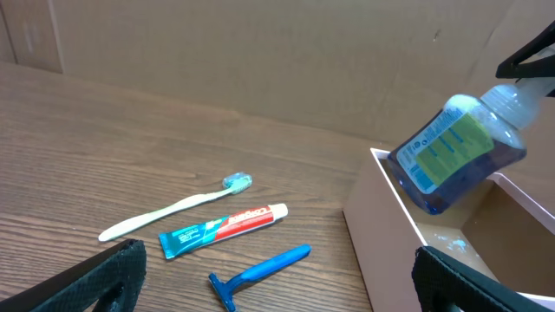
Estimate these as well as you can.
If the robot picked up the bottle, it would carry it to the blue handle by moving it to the left in the frame.
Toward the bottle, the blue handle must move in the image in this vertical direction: up.
